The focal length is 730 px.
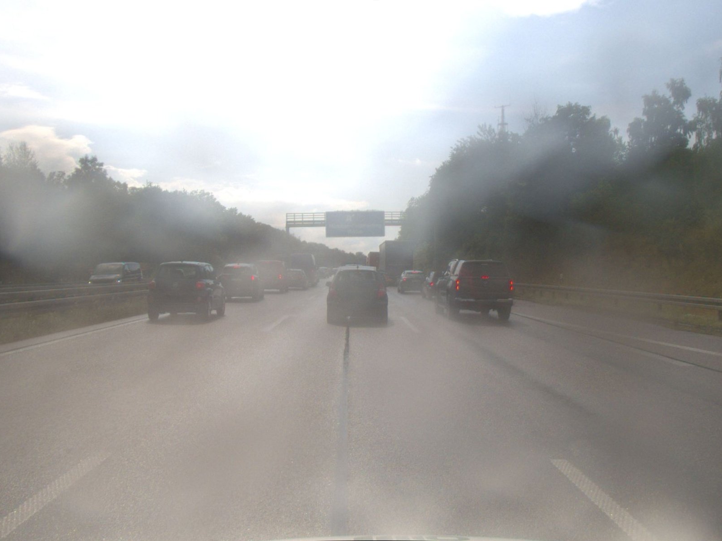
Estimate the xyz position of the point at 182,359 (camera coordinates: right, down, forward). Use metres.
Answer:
(-2.99, 1.41, 12.26)

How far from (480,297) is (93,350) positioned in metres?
11.7

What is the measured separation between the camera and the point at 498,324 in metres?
21.0

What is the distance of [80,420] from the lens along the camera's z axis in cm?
732

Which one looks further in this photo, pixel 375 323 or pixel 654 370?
pixel 375 323

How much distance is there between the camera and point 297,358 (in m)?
12.5

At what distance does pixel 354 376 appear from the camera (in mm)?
10413

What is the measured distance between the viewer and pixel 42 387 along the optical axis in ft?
31.0

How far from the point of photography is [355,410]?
7.90 m

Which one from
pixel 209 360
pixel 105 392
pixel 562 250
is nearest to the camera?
pixel 105 392

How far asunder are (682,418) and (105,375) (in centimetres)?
747

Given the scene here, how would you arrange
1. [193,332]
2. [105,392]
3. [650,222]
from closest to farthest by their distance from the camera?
[105,392], [193,332], [650,222]

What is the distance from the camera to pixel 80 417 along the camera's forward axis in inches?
291

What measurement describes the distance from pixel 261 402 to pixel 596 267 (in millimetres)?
41189

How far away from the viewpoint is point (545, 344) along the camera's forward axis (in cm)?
1501

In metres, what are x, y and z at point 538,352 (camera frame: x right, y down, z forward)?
(3.29, 1.46, 13.47)

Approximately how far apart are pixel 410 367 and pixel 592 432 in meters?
4.76

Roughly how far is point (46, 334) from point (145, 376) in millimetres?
7197

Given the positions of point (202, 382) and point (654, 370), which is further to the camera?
point (654, 370)

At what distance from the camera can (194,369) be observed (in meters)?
10.9

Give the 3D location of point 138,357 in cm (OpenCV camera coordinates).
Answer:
(-380, 142, 1249)

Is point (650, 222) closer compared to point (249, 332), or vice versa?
point (249, 332)

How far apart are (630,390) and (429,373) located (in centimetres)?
281
